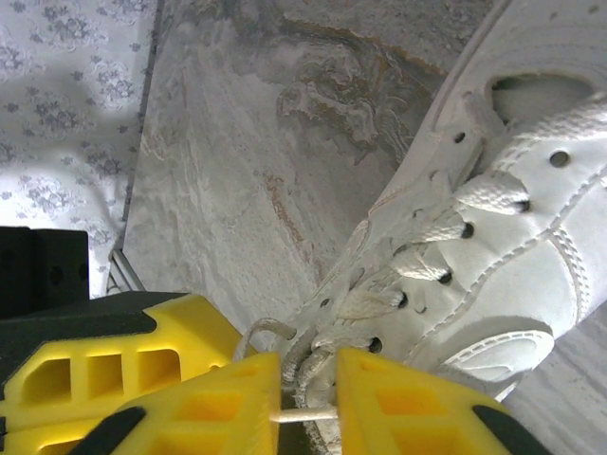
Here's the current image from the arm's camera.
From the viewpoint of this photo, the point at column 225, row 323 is 120mm away.
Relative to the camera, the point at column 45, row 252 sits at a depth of 128mm.
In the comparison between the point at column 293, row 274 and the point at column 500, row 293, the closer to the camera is the point at column 500, row 293.
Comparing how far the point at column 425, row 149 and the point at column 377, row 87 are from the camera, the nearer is the point at column 425, row 149.
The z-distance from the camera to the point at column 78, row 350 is 90mm.
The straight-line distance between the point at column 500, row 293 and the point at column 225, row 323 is 81mm.
